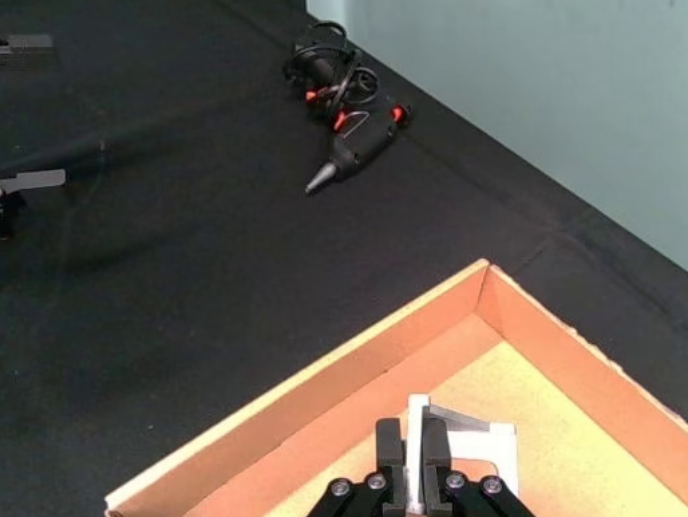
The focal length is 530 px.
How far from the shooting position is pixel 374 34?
94.5 cm

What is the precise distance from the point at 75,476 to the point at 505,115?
2.309 feet

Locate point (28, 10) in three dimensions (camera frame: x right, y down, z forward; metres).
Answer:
(-0.318, -0.251, 0.542)

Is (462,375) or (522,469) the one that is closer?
(522,469)

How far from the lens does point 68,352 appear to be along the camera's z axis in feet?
0.909

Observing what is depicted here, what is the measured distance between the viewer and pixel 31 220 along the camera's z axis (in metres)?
0.339

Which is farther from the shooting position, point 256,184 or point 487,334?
point 256,184

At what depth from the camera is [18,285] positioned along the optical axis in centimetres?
30.5

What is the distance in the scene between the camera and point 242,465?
0.767 ft

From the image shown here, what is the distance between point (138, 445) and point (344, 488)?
0.495 feet

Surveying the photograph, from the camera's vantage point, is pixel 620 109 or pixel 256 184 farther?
pixel 620 109

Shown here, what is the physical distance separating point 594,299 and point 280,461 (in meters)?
0.203

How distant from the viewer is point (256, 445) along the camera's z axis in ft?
0.760

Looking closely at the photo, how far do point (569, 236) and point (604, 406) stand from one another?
131 mm

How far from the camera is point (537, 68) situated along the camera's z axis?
0.678 metres

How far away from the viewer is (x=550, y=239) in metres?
0.340

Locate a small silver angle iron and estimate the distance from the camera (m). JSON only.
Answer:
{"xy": [471, 448], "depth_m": 0.156}

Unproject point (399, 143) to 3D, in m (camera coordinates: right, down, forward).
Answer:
(0.043, -0.089, 0.406)
